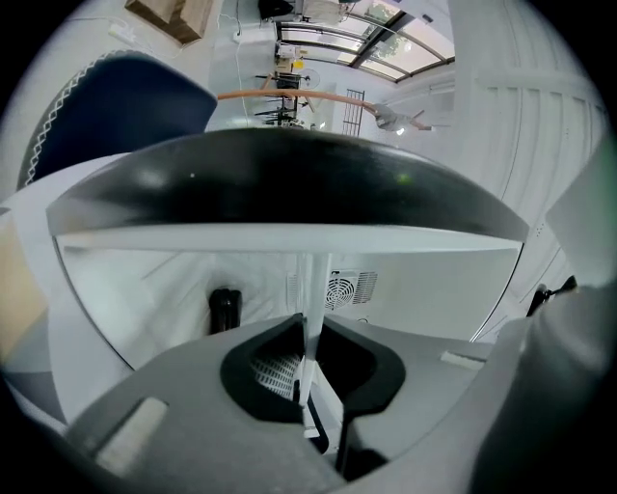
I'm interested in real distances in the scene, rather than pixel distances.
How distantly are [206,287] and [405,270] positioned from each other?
1.275 feet

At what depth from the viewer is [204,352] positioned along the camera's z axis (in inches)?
2.01

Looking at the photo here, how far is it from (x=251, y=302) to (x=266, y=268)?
91 mm

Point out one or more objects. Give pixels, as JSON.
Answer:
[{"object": "thin white strip", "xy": [312, 290]}]

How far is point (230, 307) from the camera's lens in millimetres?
226

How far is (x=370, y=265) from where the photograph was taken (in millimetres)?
292

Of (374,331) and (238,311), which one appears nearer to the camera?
(374,331)

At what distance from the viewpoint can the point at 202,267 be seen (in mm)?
213

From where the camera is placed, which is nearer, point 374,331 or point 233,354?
point 233,354

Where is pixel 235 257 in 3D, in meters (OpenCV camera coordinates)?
(-0.132, 0.025, 0.245)

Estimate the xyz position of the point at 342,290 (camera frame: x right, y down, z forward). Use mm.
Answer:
(72, 102, 300)

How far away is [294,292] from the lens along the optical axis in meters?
0.292

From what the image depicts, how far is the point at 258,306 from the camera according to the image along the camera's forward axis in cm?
28.9

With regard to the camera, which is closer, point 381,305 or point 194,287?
point 194,287

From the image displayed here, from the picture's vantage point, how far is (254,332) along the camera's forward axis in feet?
0.253

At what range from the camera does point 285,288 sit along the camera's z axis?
28.4 centimetres

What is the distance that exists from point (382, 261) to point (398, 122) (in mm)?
806

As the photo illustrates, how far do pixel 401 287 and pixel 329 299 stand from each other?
163mm
